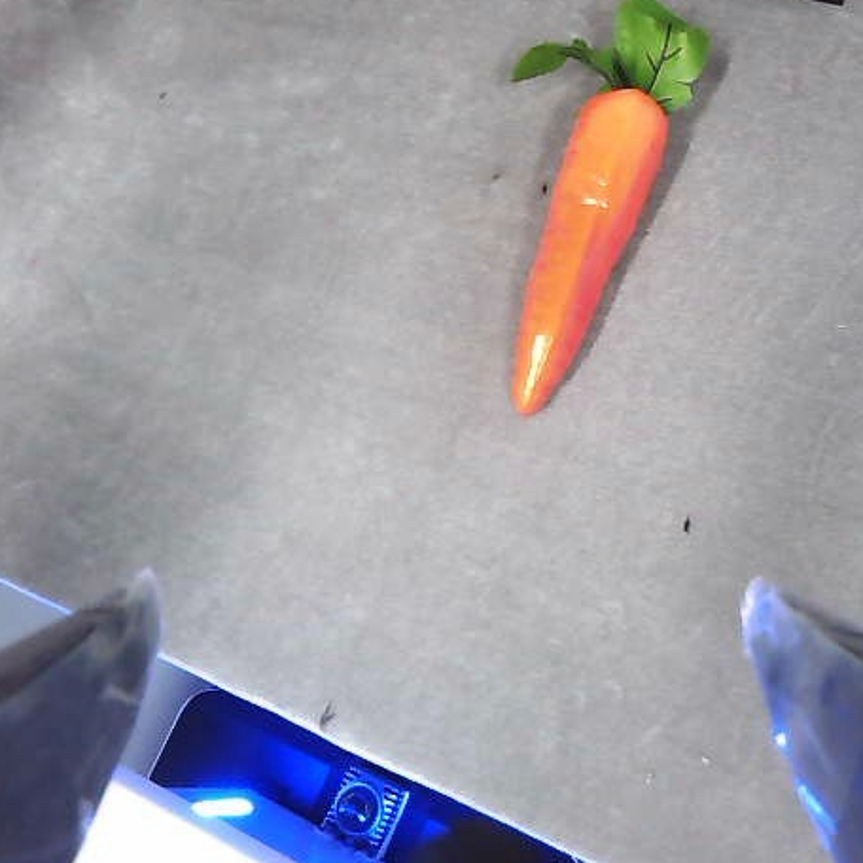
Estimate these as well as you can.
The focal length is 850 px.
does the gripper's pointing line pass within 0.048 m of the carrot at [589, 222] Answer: no
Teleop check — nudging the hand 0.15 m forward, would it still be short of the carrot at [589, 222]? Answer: yes
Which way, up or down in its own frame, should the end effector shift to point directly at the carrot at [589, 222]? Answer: up
